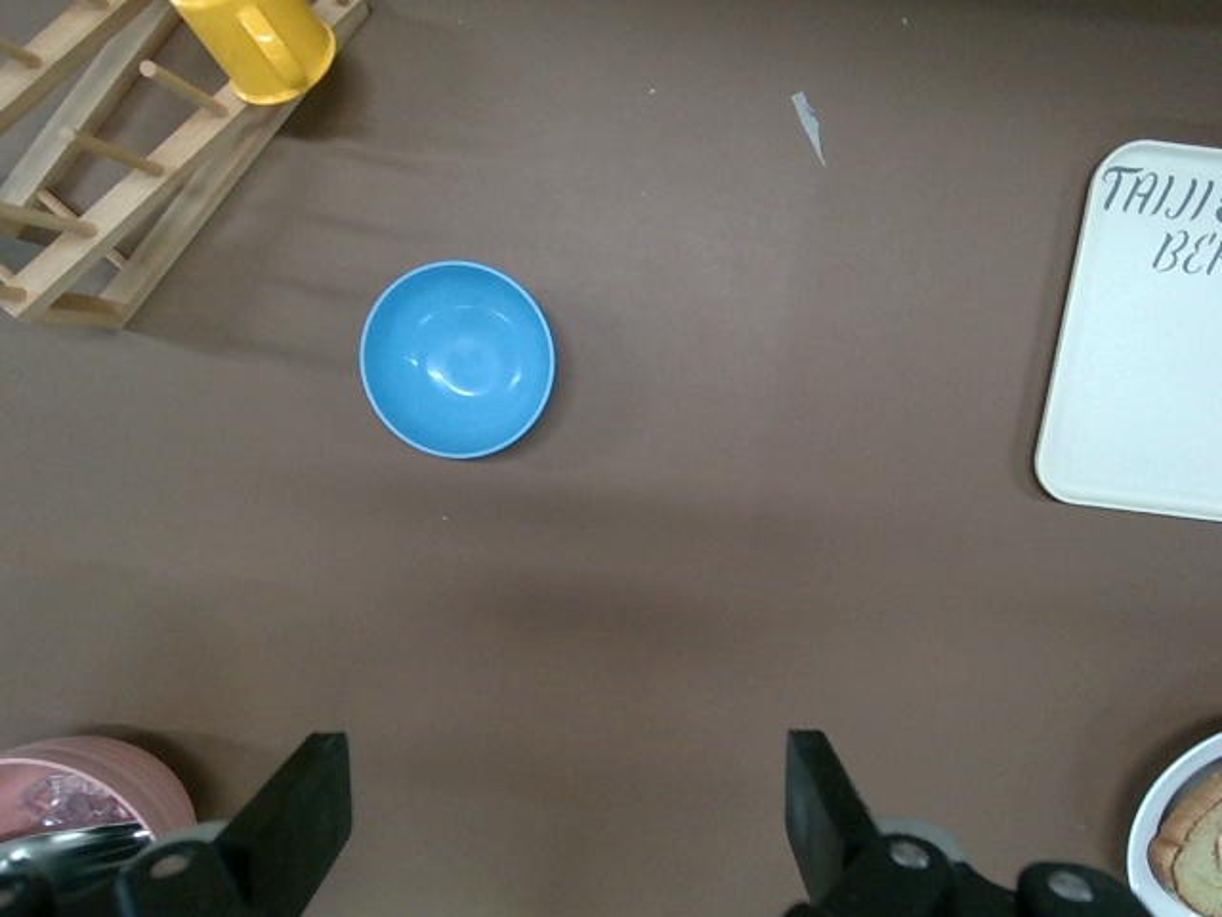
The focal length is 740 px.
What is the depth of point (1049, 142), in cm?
53.1
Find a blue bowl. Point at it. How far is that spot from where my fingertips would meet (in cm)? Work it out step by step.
Where the fingertips would meet: pixel (570, 747), depth ≈ 16.4 cm
Blue bowl: pixel (457, 362), depth ≈ 54.4 cm
Ahead = object depth − fingertip depth = 54.4 − 16.4 = 38.0 cm
Right of the fingertips ≈ -10.7 cm
Down from the fingertips ≈ -14.0 cm
Total distance = √(ahead² + right² + down²) = √(38.0² + (-10.7)² + (-14.0)²) = 41.9 cm
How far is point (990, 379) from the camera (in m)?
0.56
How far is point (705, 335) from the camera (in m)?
0.55
